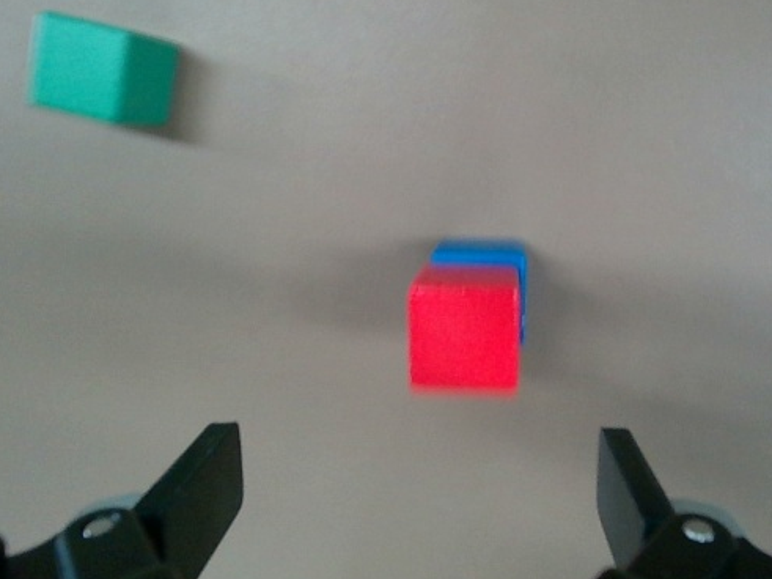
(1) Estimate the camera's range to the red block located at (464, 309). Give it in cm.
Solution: 26.3 centimeters.
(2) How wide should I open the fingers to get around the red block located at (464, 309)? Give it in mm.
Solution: 47 millimeters.
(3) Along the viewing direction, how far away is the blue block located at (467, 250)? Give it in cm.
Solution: 33.1 centimeters.
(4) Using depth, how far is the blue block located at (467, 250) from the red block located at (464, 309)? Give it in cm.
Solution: 7.2 centimeters.
